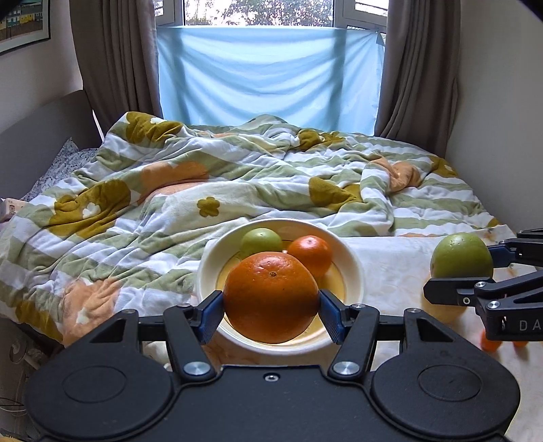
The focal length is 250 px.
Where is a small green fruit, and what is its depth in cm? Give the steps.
Location: (259, 240)
Endpoints: (240, 245), (280, 237)
Span in the image = sqrt((280 - 240)**2 + (245 - 237)**2) = 41 px
True span ~ 4.9 cm
Depth = focal length * true span / span in the image = 250 * 4.9 / 41 = 29.9 cm
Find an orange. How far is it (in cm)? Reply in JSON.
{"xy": [270, 296], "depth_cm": 12.1}
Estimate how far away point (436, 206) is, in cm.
74.7
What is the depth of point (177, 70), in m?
1.13
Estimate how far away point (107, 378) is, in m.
0.05
